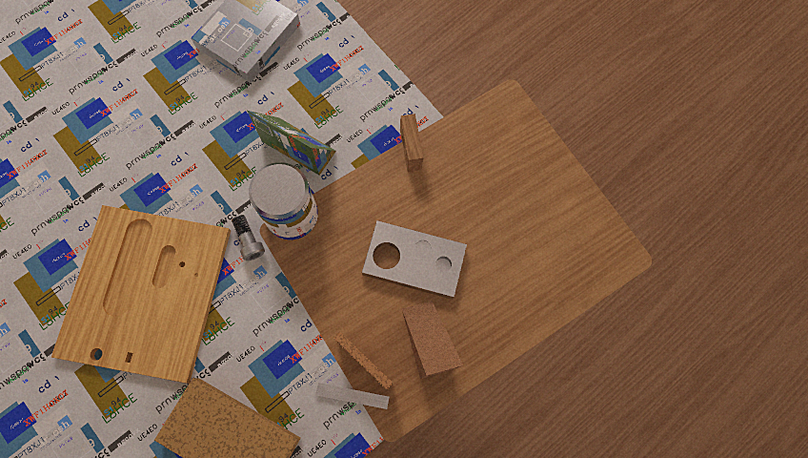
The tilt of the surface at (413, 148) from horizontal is 0 deg.
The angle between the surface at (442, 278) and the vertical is 90 deg.
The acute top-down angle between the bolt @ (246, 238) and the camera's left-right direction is 64 deg.
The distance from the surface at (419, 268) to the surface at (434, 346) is 13.1 cm.
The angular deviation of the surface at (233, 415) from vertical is 90 deg.
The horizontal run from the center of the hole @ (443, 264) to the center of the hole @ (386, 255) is 7.8 cm.
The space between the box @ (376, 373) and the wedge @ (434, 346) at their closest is 3.7 cm.
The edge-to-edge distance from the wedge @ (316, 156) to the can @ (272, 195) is 3.3 cm.
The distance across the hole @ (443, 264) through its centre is 2.2 cm.
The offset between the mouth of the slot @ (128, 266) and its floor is 0.6 cm.
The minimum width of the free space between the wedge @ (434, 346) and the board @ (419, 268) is 0.9 cm.
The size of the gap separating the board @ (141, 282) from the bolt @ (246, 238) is 0.7 cm.
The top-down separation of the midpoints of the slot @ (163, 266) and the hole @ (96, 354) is 13.8 cm.
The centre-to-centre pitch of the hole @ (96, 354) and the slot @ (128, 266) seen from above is 11.9 cm.
